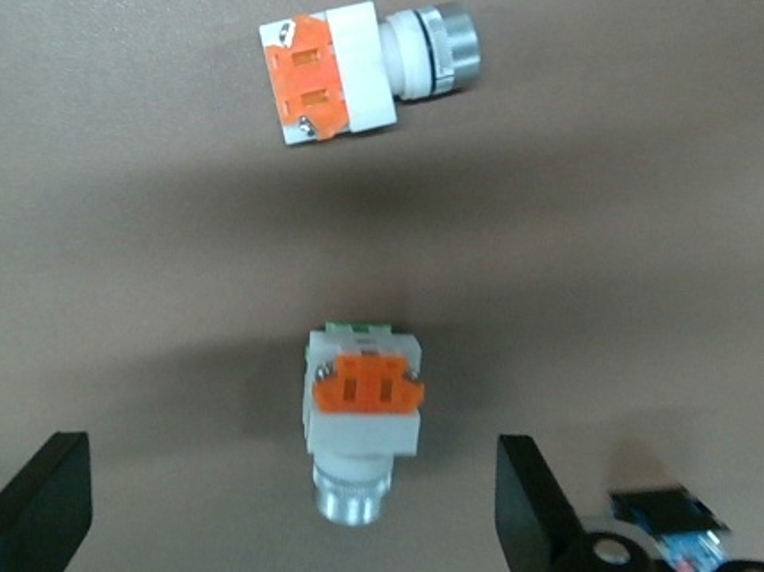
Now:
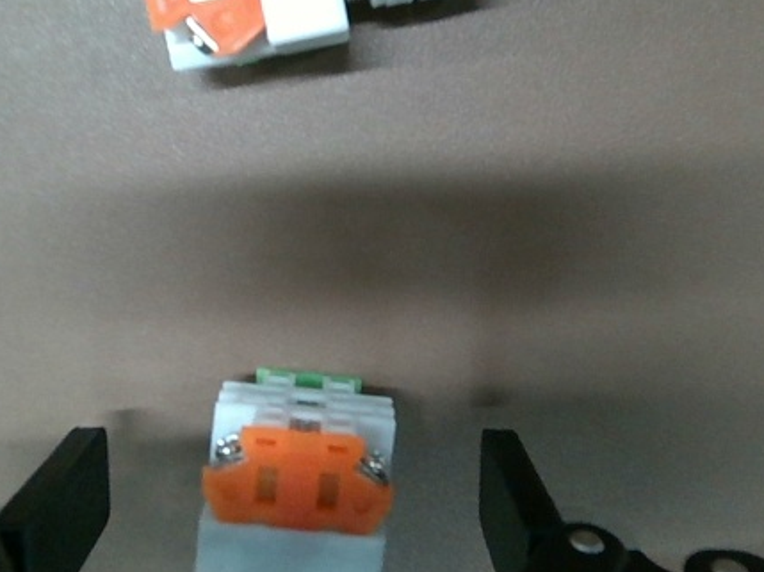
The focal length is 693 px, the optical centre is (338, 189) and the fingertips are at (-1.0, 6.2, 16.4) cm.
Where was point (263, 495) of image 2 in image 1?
[348, 395]
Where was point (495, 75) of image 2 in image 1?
[472, 130]
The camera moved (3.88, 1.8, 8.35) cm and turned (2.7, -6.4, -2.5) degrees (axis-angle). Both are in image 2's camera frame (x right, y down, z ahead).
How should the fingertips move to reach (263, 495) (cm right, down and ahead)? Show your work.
Match in image 1: (348, 395)
Lens distortion: small
Without the rotation = (348, 395) rotated by (-2.7, 6.4, 2.5) degrees = (417, 435)
Parallax in x = 417 - 263 = 154 px
Pixels from centre = 417 - 338 = 79 px
Depth = (focal length * move right - pixels from centre * move ahead) / parallax = (693 * 3.88 - 79 * 8.35) / 154 = (2688.84 - 659.65) / 154 = 2029.19 / 154 = 13.2 cm
Right of the camera = (x - centre x) * depth / focal length = (263 - 338) * 13.2 / 693 = -1.4 cm
Down from the camera = (y - centre y) * depth / focal length = (495 - 189) * 13.2 / 693 = 5.8 cm
From the fingertips = (right, down, depth) - fingertips = (-1.4, 5.8, 13.2) - (-1.0, 6.2, 16.4) = (-0.4, -0.4, -3.2) cm
Between the fingers? maybe
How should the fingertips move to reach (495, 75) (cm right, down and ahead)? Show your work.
Match in image 1: (472, 130)
Lens distortion: small
Without the rotation = (472, 130) rotated by (-2.7, 6.4, 2.5) degrees = (556, 169)
Parallax in y = 169 - 75 = 94 px
Pixels from centre = 169 - 189 = -20 px
Depth = (focal length * move down - pixels from centre * move ahead) / parallax = (693 * 1.8 - (-20) * 8.35) / 94 = (1247.4 - (-167)) / 94 = 1414.4 / 94 = 15.0 cm
Right of the camera = (x - centre x) * depth / focal length = (495 - 338) * 15.0 / 693 = 3.4 cm
Down from the camera = (y - centre y) * depth / focal length = (75 - 189) * 15.0 / 693 = -2.5 cm
From the fingertips = (right, down, depth) - fingertips = (3.4, -2.5, 15.0) - (-1.0, 6.2, 16.4) = (4.4, -8.7, -1.4) cm
Between the fingers? no
